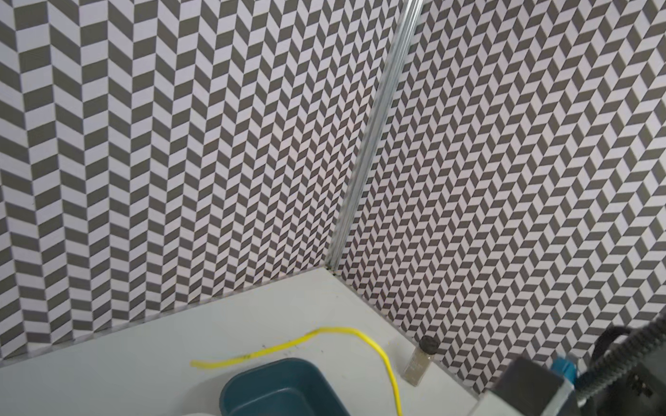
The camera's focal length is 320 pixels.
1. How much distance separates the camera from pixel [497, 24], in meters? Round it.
Its depth is about 0.63 meters.
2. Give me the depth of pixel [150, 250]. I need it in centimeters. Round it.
About 62 centimeters.
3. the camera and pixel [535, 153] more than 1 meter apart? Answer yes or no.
No
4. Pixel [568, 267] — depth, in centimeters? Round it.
Looks like 56 centimeters.
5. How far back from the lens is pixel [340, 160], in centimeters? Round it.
The depth is 84 centimeters.
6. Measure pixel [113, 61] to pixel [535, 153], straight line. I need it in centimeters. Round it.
They're about 67 centimeters apart.
